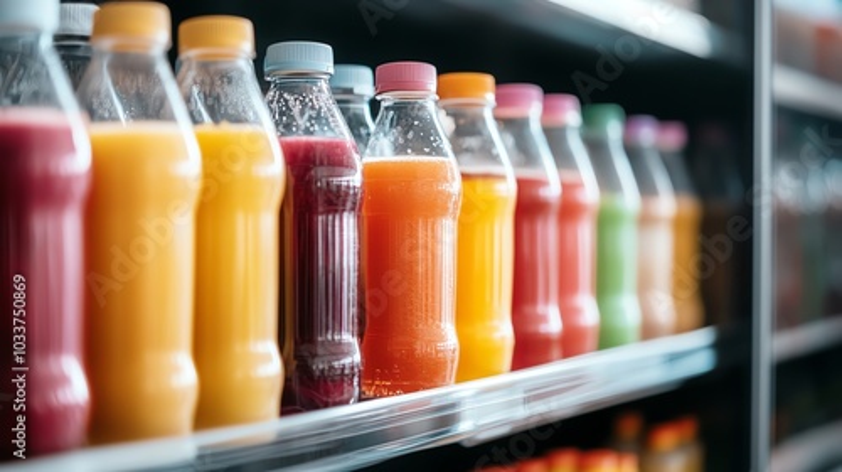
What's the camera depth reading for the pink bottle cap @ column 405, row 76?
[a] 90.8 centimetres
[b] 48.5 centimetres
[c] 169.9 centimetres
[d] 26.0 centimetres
a

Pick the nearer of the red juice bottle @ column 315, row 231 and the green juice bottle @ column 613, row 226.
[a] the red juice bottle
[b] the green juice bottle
a

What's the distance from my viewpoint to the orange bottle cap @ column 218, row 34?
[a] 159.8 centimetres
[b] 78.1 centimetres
b

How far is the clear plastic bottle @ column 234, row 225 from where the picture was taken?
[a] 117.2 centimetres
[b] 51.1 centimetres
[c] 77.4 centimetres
c

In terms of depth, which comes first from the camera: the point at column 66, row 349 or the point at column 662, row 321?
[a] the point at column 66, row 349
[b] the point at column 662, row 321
a

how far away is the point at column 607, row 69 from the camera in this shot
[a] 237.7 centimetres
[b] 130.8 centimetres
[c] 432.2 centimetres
b

